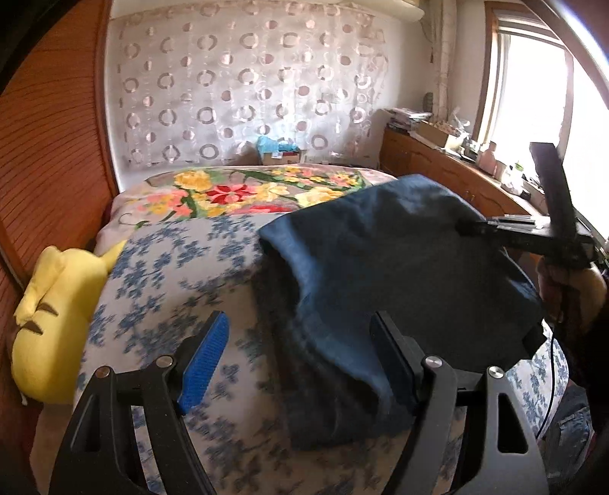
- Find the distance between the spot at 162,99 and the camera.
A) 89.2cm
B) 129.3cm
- B
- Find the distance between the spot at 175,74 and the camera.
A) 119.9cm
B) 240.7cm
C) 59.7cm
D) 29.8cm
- A
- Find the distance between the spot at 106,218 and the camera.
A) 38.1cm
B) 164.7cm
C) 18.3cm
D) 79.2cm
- D
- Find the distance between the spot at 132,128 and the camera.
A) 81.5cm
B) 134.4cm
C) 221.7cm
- B
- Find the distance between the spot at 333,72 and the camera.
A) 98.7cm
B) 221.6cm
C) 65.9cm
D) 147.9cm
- D
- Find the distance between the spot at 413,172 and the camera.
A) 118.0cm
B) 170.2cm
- B
